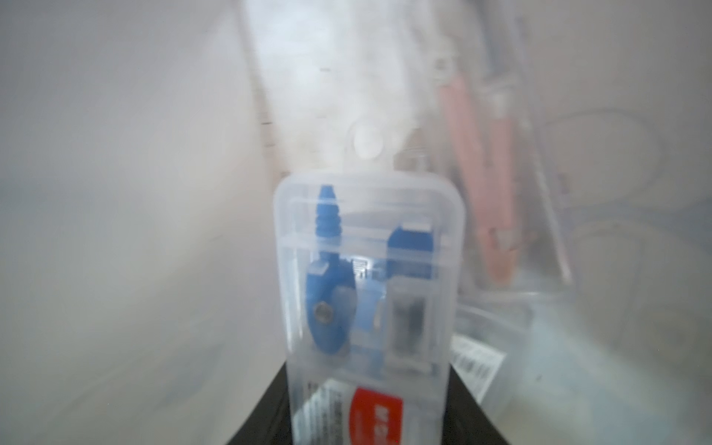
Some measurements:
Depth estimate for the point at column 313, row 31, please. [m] That's 0.107 m.
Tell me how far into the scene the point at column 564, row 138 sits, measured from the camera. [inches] Approximately 3.8 in.
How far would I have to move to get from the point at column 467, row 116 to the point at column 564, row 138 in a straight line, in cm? I get 3.7 cm.
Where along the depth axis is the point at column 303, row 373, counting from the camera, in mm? 65 mm or so.
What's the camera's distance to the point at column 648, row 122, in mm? Roughly 81 mm.
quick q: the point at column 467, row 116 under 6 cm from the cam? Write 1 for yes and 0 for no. 0
